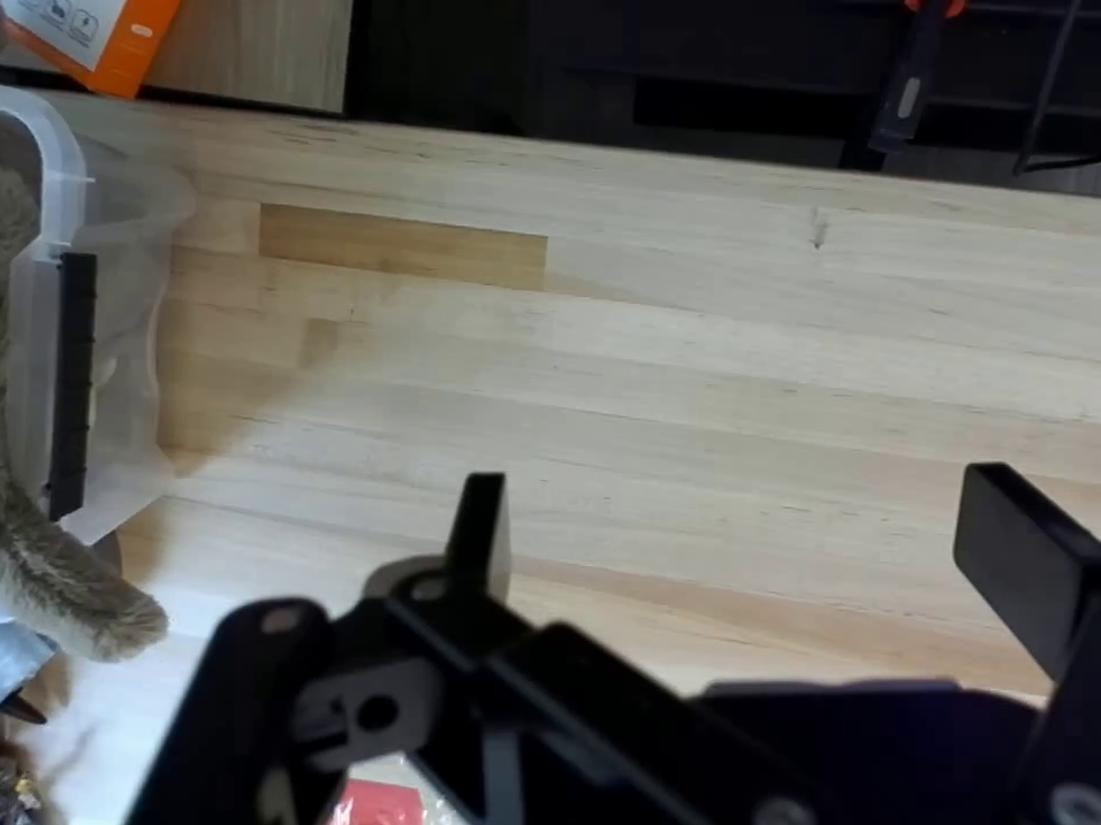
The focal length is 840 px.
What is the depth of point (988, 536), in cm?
14.9
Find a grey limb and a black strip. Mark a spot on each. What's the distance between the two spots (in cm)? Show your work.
Grey limb: at (60, 577), depth ≈ 41.0 cm
Black strip: at (71, 386), depth ≈ 42.7 cm
Offset across the image ≈ 9.4 cm
Depth offset = 42.7 − 41.0 = 1.7 cm
Straight-line distance = √(offset across the image² + depth offset²) = √(9.4² + 1.7²) = 9.6 cm
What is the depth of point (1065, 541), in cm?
12.7
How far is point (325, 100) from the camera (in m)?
0.510
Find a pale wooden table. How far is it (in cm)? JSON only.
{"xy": [567, 379], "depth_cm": 51.7}
